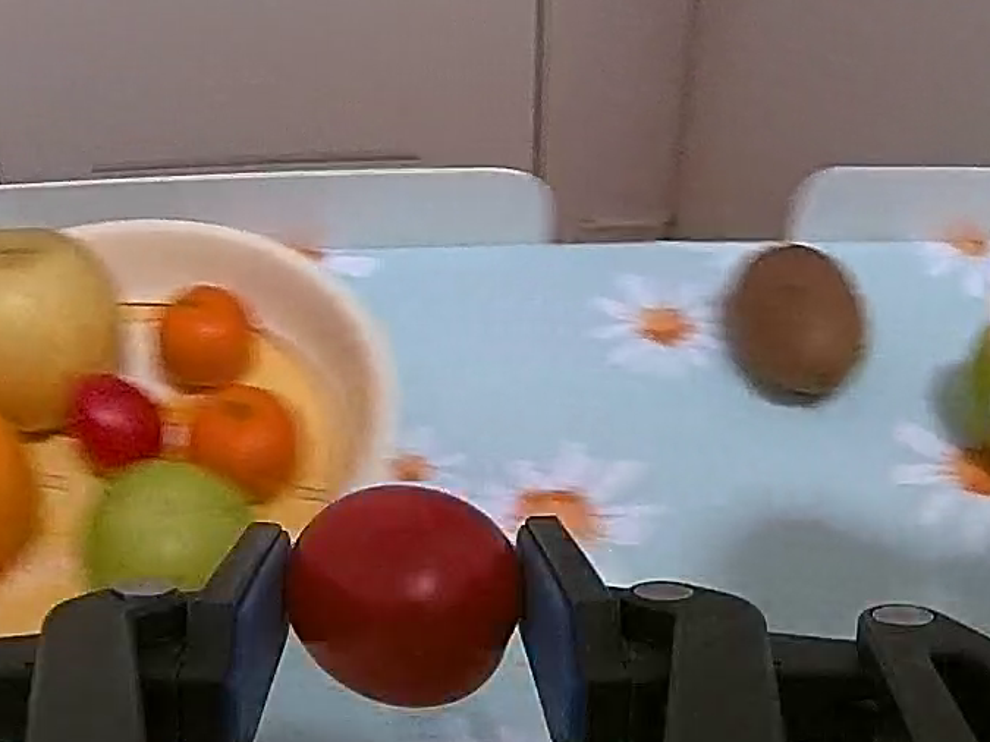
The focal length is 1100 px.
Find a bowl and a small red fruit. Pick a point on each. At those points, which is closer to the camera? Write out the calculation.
Bowl: at (319, 346), depth ~ 38.5 cm
Small red fruit: at (401, 591), depth ~ 13.3 cm
Compare the depths: 13.3 < 38.5
Closer to the camera: small red fruit
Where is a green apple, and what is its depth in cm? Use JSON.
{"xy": [165, 518], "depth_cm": 28.4}
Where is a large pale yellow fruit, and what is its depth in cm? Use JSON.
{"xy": [25, 307], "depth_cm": 34.1}
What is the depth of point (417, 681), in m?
0.14
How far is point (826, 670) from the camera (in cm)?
9.5
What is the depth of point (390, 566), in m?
0.13
